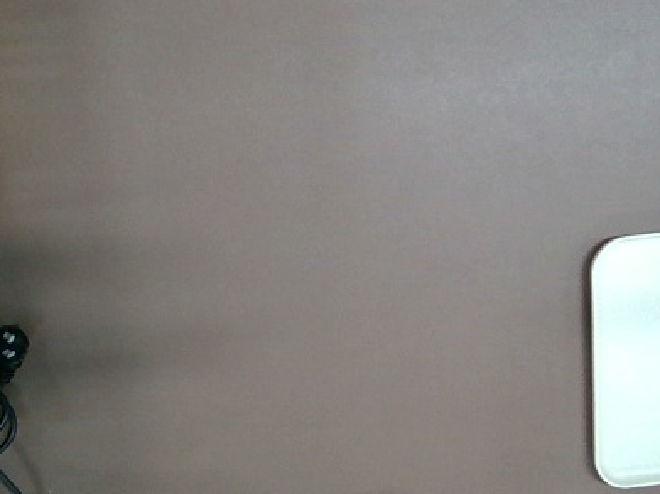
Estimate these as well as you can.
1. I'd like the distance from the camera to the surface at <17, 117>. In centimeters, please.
About 57.3 centimeters.
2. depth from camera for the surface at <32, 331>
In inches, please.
Estimated at 23.7 inches.
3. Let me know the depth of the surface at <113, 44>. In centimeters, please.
That's 57.2 centimeters.
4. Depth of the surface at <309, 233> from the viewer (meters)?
Roughly 0.607 meters.
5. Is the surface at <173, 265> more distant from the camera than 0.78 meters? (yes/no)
No.
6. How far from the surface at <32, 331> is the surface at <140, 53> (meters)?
0.276 meters
